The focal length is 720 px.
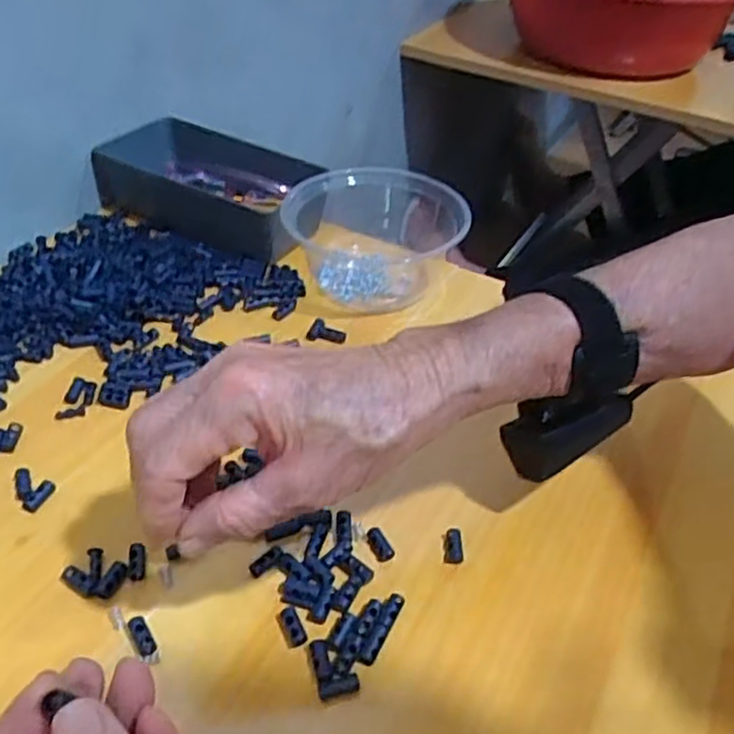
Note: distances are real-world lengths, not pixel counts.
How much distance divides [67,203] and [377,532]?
15.87 inches

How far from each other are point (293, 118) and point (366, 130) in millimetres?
112

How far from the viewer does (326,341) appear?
510mm

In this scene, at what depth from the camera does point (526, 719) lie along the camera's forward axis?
1.025ft

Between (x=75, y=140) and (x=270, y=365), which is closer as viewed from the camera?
(x=270, y=365)

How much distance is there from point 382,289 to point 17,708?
391 mm

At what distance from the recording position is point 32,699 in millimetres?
216

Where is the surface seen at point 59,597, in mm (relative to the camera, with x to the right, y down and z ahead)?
(-149, 113, 351)

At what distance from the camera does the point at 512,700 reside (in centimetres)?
31.9

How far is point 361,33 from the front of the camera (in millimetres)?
1051

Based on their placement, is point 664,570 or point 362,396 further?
point 664,570

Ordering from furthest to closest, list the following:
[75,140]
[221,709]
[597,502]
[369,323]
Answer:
[75,140]
[369,323]
[597,502]
[221,709]

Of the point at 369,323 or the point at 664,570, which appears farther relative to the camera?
the point at 369,323

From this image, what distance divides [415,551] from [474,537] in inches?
1.36

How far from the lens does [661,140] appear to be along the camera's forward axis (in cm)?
110.3

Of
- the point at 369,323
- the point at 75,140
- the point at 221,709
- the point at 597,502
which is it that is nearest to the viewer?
the point at 221,709

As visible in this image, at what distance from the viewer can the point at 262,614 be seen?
35.1 centimetres

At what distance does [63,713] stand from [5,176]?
44.9 centimetres

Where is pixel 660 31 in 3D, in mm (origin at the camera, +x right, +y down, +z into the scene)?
(375, -426, 929)

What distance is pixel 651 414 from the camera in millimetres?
466

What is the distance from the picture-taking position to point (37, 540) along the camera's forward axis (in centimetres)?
37.8

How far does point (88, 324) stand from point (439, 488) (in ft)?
0.88

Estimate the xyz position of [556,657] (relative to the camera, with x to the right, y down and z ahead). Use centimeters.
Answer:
(9.0, 13.8, 33.6)
